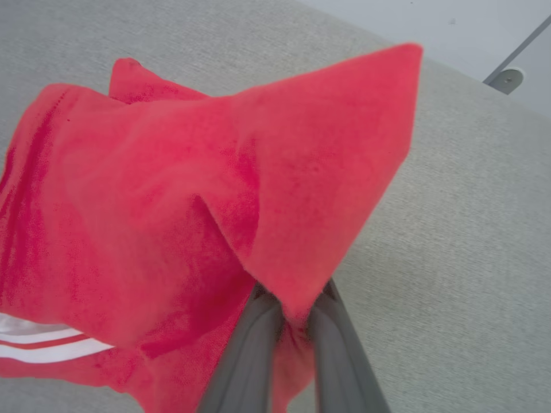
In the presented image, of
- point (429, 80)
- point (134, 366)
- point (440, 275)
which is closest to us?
point (134, 366)

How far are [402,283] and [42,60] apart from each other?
320 mm

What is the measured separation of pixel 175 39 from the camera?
243 millimetres

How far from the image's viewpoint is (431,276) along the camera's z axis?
0.673ft

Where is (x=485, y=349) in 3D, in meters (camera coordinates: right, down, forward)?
(0.156, 0.106, 0.196)

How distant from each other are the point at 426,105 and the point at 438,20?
0.240 metres

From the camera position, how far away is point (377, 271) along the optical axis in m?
0.201

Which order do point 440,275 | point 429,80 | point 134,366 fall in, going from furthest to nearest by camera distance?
point 429,80 > point 440,275 > point 134,366

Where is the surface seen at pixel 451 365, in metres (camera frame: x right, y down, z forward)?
(0.124, 0.112, 0.189)

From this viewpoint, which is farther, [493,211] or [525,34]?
[525,34]

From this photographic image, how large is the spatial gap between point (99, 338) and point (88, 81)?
184 millimetres

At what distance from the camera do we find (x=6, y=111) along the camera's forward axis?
20.3cm

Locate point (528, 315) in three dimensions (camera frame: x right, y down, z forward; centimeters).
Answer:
(20.4, 8.8, 21.0)

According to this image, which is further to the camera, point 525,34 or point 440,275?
point 525,34

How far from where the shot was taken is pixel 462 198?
0.231 metres

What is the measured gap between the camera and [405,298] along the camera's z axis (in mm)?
198

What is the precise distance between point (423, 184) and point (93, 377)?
260mm

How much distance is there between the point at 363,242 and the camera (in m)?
0.205

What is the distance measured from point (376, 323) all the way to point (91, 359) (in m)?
0.172

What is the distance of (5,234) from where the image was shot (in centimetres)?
15.4

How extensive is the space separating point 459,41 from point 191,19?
39.9 cm

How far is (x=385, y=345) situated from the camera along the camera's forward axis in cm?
18.7

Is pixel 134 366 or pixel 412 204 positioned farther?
pixel 412 204
